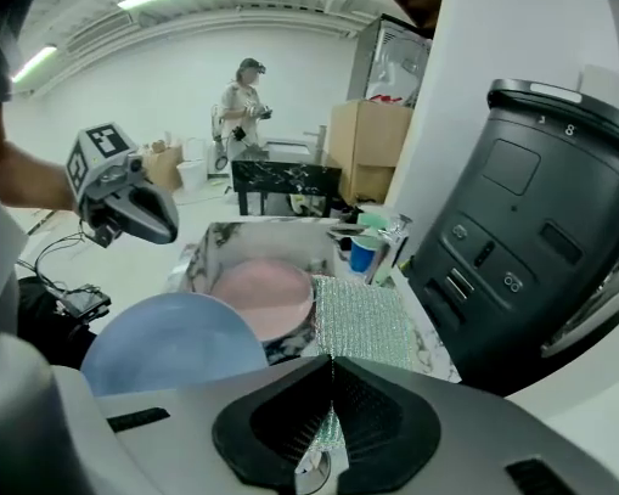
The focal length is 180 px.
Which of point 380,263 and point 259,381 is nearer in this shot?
point 259,381

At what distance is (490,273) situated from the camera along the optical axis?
1.203ft

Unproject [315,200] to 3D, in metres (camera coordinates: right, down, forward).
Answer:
(0.045, -0.379, 1.455)

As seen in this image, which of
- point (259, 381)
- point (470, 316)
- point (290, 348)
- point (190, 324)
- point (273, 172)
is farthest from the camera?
point (273, 172)

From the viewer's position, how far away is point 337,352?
0.119 meters

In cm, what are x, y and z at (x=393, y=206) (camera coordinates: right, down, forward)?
(37.0, -19.1, 76.3)

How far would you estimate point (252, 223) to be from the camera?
46.3cm

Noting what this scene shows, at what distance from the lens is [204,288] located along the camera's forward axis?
38.9 centimetres

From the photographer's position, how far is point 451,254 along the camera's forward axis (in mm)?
511

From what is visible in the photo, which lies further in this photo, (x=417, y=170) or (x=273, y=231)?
(x=417, y=170)

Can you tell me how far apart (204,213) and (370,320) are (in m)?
2.405

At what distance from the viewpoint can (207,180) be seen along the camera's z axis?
9.868ft

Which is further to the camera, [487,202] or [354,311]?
[487,202]

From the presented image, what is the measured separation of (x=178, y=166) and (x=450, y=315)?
3.692 m

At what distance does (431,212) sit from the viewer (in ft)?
2.568

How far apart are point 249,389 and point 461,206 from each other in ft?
2.281

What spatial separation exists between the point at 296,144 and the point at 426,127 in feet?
3.498

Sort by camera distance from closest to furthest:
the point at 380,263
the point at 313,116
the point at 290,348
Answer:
1. the point at 380,263
2. the point at 290,348
3. the point at 313,116

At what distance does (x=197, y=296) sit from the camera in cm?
22.7

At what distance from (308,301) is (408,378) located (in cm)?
39.2

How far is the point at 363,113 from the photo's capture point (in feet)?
2.041

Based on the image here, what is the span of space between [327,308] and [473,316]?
575mm

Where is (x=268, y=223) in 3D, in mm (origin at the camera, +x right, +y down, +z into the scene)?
(-106, -63, 470)
